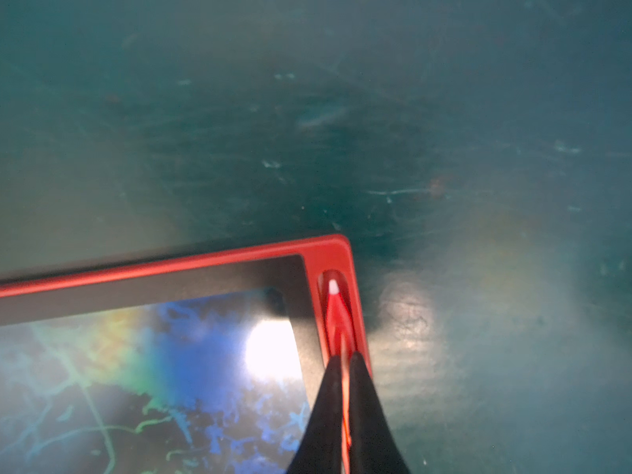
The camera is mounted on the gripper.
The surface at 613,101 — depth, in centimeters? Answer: About 6.6 centimeters
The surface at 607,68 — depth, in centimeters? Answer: About 6.4 centimeters
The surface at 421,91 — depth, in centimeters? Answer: About 7.0 centimeters
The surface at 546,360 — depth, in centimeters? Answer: About 9.6 centimeters
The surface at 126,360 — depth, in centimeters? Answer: About 10.5 centimeters
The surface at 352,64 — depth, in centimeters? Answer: About 6.9 centimeters
